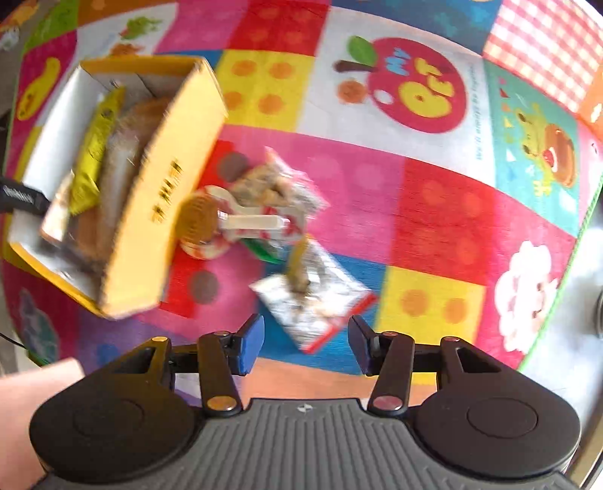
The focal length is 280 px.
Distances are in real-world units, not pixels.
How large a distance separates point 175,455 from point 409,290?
0.215 metres

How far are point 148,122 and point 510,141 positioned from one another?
36.2 cm

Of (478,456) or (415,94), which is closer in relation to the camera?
(478,456)

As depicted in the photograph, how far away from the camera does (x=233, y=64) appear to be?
0.235m

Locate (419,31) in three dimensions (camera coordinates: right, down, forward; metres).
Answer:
(0.138, -0.269, 0.237)

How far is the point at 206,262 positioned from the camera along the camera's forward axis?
225mm

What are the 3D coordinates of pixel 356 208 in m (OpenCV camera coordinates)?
(0.042, -0.038, 0.228)

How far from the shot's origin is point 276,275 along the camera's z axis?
0.214 m

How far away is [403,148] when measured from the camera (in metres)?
0.229

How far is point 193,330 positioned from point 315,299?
109 millimetres

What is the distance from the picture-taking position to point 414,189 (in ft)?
0.744

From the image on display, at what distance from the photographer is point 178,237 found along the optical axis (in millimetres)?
220

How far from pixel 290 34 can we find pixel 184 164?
0.629ft

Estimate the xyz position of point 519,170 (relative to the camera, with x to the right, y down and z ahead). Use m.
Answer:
(0.235, -0.092, 0.232)

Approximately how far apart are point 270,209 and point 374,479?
19.6 centimetres

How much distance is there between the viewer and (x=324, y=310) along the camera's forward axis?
0.206m

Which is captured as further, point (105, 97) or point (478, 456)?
point (105, 97)

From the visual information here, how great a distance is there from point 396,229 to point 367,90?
0.138 metres

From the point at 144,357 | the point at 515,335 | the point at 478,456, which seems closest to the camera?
the point at 478,456

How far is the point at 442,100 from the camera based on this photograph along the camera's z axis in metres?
0.232

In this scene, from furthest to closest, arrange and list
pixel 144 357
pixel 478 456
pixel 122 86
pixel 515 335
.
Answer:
pixel 515 335, pixel 122 86, pixel 144 357, pixel 478 456

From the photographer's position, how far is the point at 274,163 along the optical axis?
21.0 centimetres

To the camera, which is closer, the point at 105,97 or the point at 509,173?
the point at 105,97
